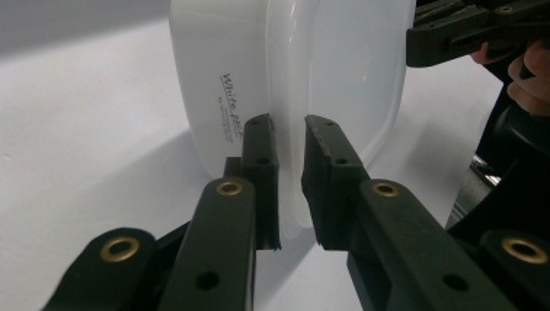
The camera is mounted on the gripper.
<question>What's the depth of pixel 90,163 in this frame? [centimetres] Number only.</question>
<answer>15.6</answer>
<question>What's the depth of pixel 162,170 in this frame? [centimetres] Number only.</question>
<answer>17.0</answer>
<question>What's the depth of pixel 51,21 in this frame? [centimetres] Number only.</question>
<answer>18.8</answer>
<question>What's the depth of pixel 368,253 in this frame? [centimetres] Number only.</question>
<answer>7.4</answer>
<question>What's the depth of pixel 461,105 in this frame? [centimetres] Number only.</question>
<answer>37.3</answer>
